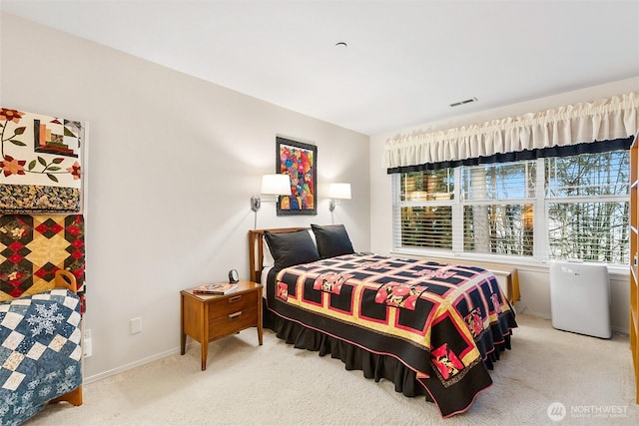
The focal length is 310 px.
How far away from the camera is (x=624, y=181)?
3.07 m

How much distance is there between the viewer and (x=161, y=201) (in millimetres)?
2588

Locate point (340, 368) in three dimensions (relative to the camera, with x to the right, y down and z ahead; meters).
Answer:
(0.16, 1.19, 2.35)

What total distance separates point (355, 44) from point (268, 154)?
1.58m

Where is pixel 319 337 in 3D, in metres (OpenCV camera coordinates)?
(0.00, 1.06, 2.62)

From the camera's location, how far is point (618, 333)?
2.95m

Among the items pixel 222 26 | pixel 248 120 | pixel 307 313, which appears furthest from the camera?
pixel 248 120

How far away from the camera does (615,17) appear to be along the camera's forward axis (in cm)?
201

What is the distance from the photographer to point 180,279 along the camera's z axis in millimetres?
2697

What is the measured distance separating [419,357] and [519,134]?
2.90 meters

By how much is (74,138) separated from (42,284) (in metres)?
0.98

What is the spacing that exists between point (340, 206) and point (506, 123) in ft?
7.42

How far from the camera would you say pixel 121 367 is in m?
2.34

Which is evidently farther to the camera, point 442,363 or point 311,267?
point 311,267

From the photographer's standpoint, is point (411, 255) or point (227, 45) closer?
point (227, 45)

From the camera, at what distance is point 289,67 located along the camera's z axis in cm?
267

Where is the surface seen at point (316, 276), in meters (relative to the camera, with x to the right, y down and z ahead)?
(-0.03, 0.56, 2.70)

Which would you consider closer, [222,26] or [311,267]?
[222,26]

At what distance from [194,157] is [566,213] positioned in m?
3.96

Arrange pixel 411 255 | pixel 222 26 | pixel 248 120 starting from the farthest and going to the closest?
pixel 411 255 → pixel 248 120 → pixel 222 26

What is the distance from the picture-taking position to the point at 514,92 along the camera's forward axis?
10.7 ft

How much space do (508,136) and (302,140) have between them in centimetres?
243

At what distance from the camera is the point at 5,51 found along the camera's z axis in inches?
76.0
